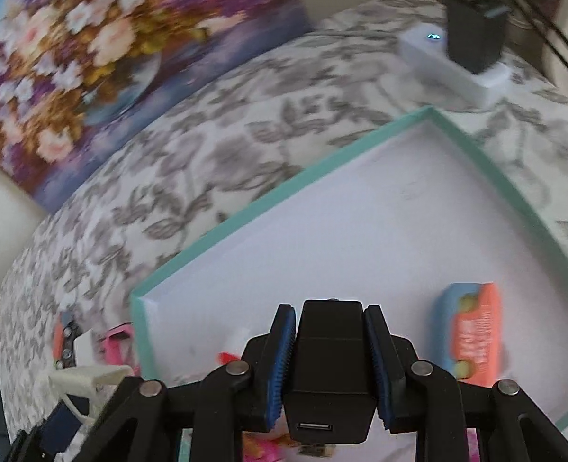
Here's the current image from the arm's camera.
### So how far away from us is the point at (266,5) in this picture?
I'd say 29.1 centimeters.

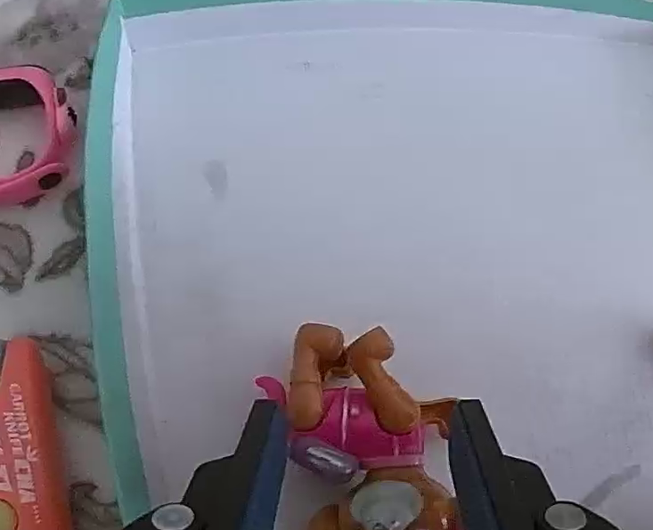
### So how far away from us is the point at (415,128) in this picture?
I'd say 18.7 centimeters.

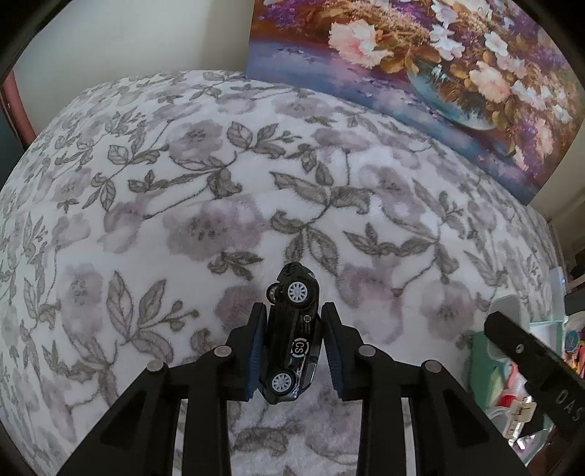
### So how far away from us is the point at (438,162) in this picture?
I'd say 23.5 centimeters.

